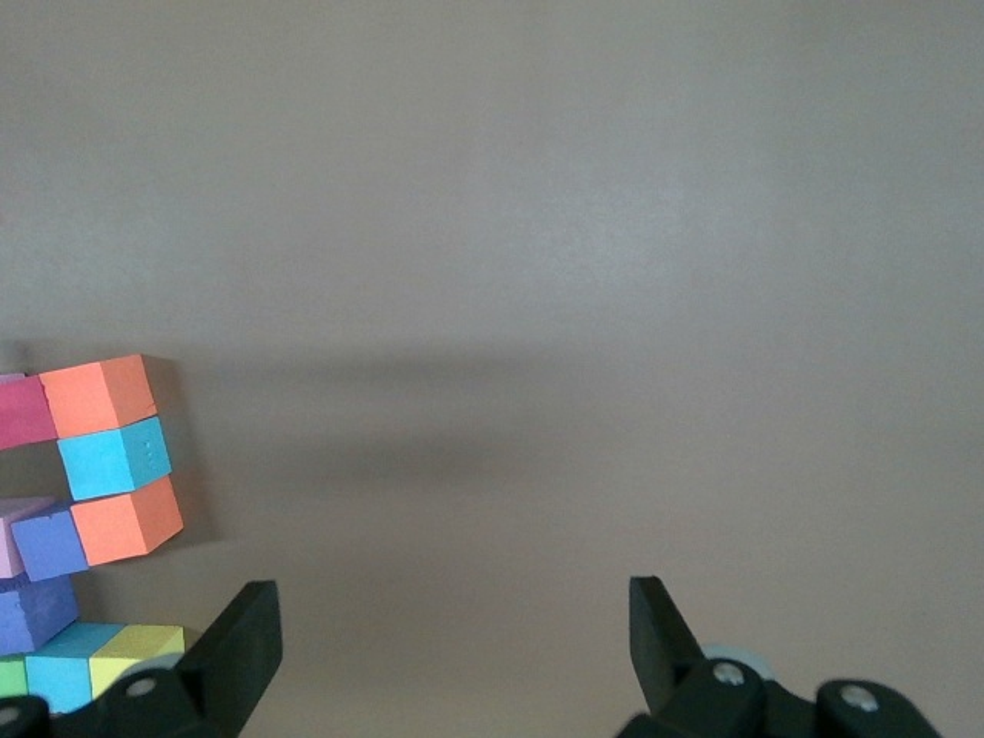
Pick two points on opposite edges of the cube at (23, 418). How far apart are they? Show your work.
Actual span ~ 5.8 cm
Opposite edges: (16, 379), (28, 443)
Apparent span = sqrt((28 - 16)**2 + (443 - 379)**2) = 65 px
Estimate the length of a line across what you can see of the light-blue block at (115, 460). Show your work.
Actual span ~ 5.7 cm
Opposite edges: (108, 431), (123, 492)
Apparent span = sqrt((123 - 108)**2 + (492 - 431)**2) = 63 px
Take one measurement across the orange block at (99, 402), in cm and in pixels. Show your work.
Actual span ~ 6.1 cm
Opposite edges: (91, 363), (105, 429)
Apparent span = sqrt((105 - 91)**2 + (429 - 363)**2) = 67 px
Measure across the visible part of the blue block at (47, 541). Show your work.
Actual span ~ 6.2 cm
Opposite edges: (39, 513), (58, 576)
Apparent span = sqrt((58 - 39)**2 + (576 - 513)**2) = 66 px
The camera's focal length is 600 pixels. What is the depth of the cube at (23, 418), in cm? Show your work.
Depth = focal length * actual span / apparent span = 600 * 5.8 / 65 = 53.5 cm
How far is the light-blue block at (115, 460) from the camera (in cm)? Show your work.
Depth = focal length * actual span / apparent span = 600 * 5.7 / 63 = 54.3 cm
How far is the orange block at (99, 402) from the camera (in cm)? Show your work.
Depth = focal length * actual span / apparent span = 600 * 6.1 / 67 = 54.6 cm
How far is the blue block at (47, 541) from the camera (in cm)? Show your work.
Depth = focal length * actual span / apparent span = 600 * 6.2 / 66 = 56.4 cm
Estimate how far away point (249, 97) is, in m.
0.543
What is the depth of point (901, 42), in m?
0.510
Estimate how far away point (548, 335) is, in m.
0.560
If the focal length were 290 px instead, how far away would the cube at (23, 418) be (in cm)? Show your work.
Depth = focal length * actual span / apparent span = 290 * 5.8 / 65 = 25.9 cm
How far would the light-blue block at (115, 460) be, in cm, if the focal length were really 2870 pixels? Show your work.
Depth = focal length * actual span / apparent span = 2870 * 5.7 / 63 = 259.7 cm
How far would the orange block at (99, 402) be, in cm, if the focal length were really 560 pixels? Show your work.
Depth = focal length * actual span / apparent span = 560 * 6.1 / 67 = 51.0 cm
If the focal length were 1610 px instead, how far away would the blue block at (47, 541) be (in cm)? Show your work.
Depth = focal length * actual span / apparent span = 1610 * 6.2 / 66 = 151.2 cm
